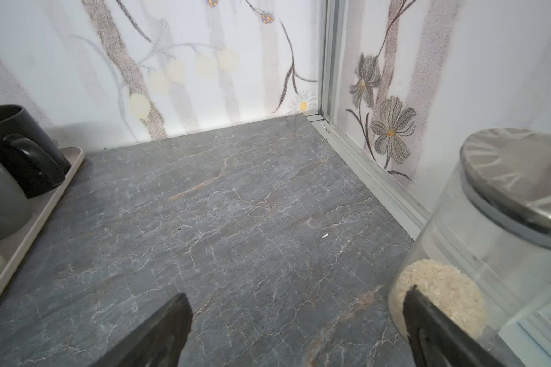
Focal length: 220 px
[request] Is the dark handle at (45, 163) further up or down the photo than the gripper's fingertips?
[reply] Up
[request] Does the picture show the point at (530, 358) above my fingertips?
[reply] No
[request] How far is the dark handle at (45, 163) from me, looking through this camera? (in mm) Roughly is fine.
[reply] ~270 mm
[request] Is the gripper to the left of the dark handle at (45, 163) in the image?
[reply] No
